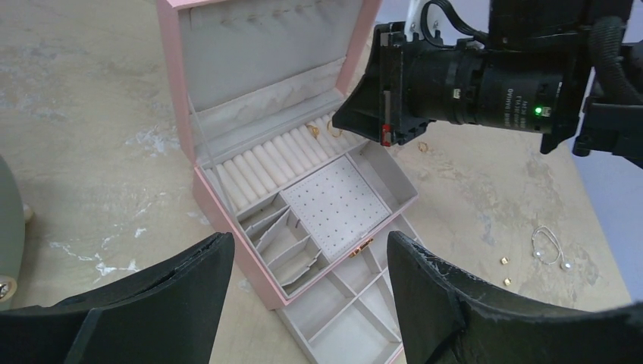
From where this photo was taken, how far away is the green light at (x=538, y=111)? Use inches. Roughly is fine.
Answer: Close to 8 in.
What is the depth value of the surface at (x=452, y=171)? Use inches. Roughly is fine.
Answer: I'd estimate 23 in.
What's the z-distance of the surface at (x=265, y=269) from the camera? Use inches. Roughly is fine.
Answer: The depth is 13 in.
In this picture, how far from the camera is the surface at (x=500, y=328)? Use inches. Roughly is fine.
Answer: About 2 in from the camera.
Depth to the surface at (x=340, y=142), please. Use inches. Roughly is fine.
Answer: About 17 in.
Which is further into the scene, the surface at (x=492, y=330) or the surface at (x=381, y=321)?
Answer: The farther one is the surface at (x=381, y=321).
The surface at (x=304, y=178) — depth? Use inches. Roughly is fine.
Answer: It's roughly 15 in from the lens.
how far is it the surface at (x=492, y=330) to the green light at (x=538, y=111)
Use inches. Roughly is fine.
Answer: About 8 in apart.
